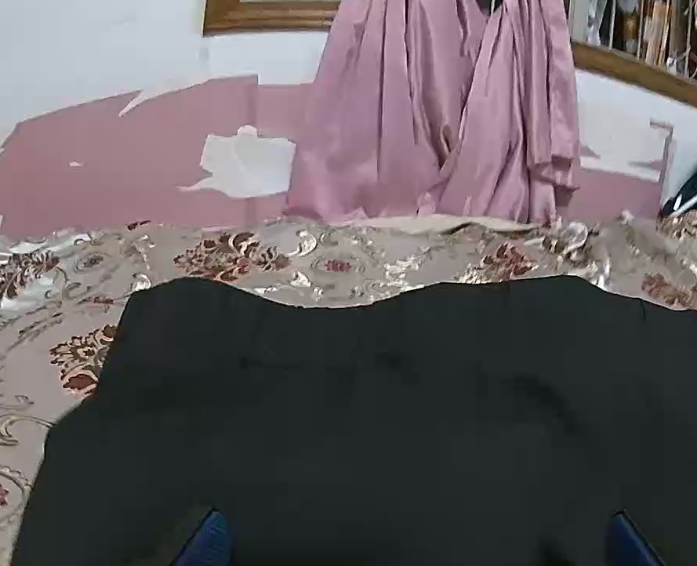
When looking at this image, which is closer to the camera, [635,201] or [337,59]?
[337,59]

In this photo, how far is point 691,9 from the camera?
1.071 meters

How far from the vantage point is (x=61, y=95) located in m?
1.009

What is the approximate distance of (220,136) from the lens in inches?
43.12

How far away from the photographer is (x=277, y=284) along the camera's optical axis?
2.379 feet

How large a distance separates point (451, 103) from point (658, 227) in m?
0.585

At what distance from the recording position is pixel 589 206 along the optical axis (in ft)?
3.923

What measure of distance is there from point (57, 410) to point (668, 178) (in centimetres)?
151.4

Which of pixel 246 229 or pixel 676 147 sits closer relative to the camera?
pixel 246 229

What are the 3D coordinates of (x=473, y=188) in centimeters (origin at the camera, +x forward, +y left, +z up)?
(110.1, -28.4, 22.9)

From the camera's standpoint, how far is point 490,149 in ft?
3.500

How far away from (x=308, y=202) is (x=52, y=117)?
0.726 m

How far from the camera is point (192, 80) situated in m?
1.044

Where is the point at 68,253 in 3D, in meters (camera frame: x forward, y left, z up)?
(0.820, 0.537, 0.081)

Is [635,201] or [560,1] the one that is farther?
[635,201]

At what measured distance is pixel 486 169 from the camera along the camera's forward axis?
1.083 meters

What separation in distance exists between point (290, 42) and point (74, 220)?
2.234 feet

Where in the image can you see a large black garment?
[442, 398]
